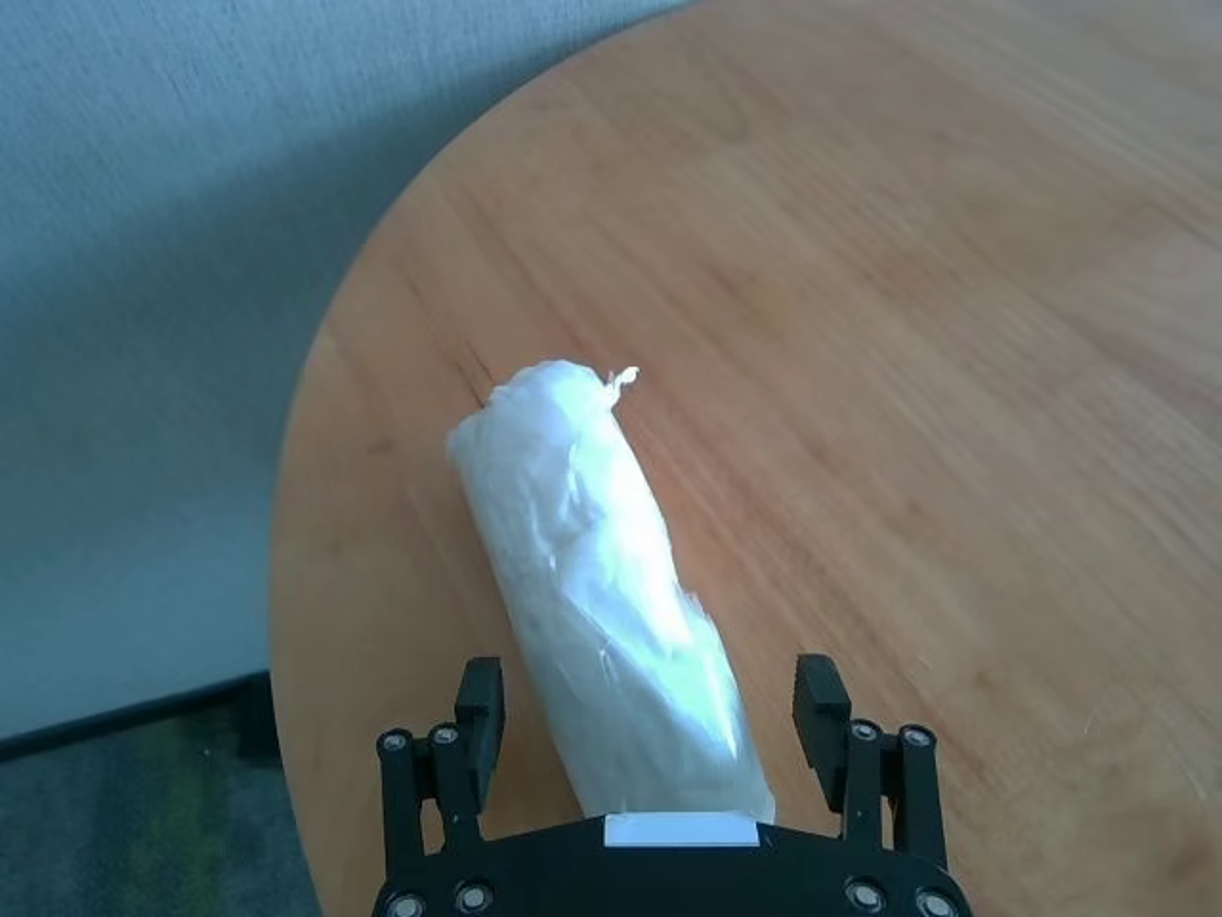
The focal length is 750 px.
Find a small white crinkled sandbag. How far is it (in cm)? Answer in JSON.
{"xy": [596, 583], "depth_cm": 16.5}
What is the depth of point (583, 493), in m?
0.176
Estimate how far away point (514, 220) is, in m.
0.305
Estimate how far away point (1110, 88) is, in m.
0.338
